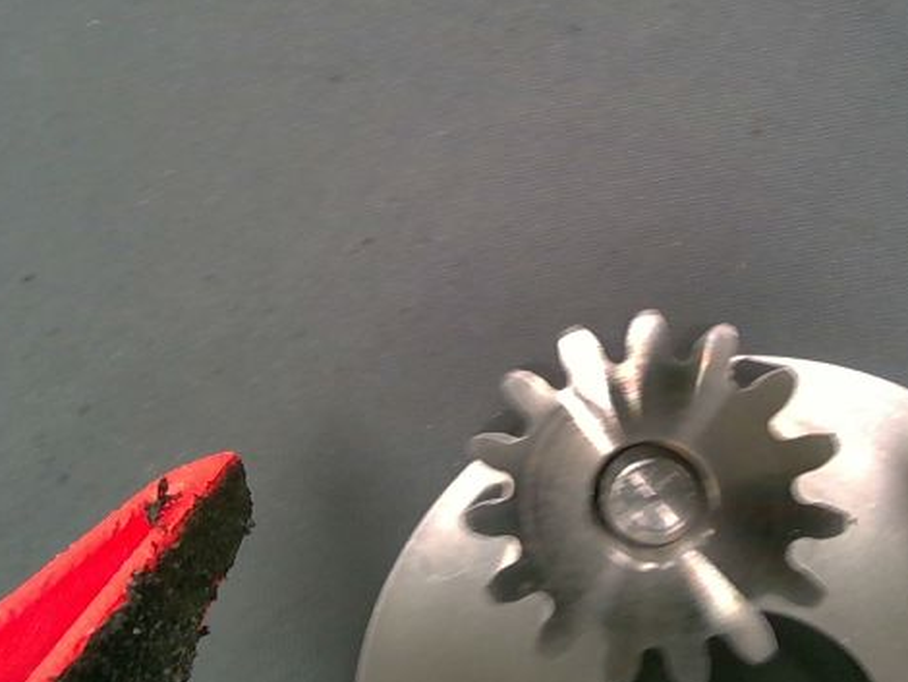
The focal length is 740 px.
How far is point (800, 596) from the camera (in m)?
0.108
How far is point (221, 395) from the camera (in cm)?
14.0
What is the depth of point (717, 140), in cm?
13.7
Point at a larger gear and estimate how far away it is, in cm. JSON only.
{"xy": [653, 514], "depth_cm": 9.7}
